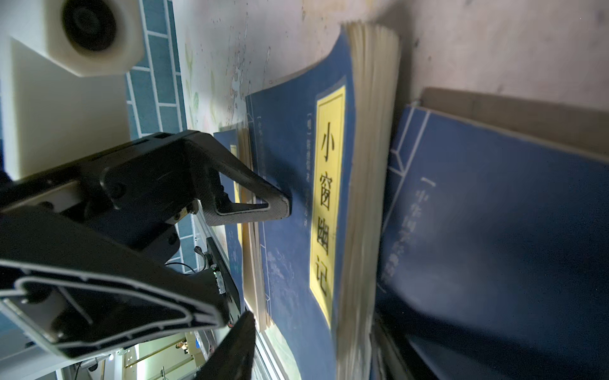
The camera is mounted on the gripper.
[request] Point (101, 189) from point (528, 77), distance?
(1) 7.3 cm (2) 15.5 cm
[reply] (2) 15.5 cm
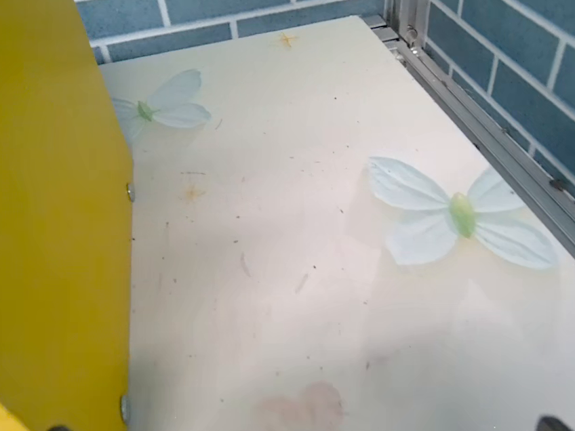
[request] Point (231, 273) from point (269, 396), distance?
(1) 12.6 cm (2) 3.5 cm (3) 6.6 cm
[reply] (3) 6.6 cm
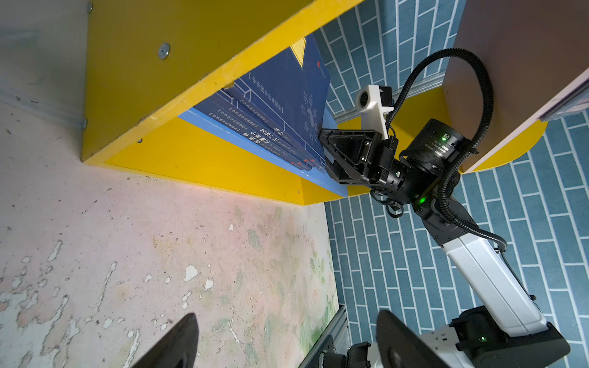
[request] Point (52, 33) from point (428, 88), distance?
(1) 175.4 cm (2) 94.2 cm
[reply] (2) 94.2 cm
